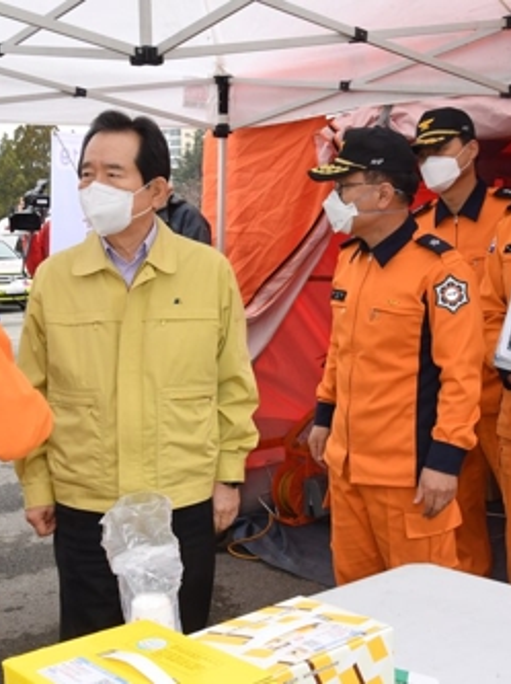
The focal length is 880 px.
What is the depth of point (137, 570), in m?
1.473
